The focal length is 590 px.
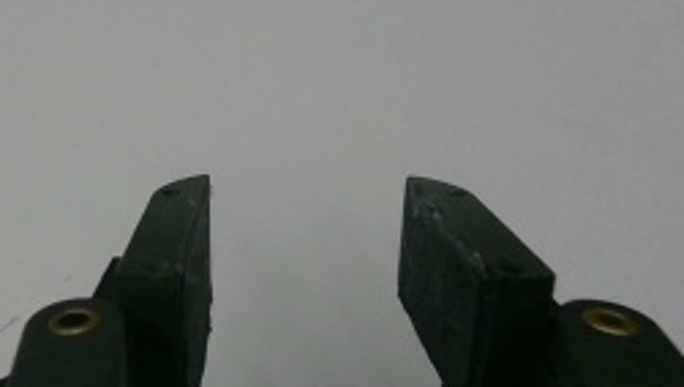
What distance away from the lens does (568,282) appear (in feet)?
0.535

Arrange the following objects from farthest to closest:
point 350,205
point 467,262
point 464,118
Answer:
1. point 464,118
2. point 350,205
3. point 467,262

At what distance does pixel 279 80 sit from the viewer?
207 mm

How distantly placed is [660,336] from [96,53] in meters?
0.205

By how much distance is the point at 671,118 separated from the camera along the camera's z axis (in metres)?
0.199

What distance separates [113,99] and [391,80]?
9.8 cm

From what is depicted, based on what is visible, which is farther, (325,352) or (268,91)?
(268,91)

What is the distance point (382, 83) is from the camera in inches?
8.15

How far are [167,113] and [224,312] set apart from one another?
0.078 m

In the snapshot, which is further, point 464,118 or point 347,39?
point 347,39

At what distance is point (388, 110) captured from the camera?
0.199m

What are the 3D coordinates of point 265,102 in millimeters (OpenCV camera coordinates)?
(-26, -31, 200)

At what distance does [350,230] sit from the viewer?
6.73 inches

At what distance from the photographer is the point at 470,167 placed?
0.609ft

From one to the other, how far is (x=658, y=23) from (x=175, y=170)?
0.583 ft

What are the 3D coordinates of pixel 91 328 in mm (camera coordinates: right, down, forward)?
(-29, 16, 66)

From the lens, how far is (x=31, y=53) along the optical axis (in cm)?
21.5

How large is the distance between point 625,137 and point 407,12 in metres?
0.088

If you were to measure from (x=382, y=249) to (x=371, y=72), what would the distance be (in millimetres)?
72

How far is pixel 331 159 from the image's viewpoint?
18.6 cm

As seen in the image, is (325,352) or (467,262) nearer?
(467,262)

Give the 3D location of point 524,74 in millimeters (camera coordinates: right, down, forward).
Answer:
(61, -40, 210)

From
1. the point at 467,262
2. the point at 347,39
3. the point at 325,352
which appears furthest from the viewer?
the point at 347,39
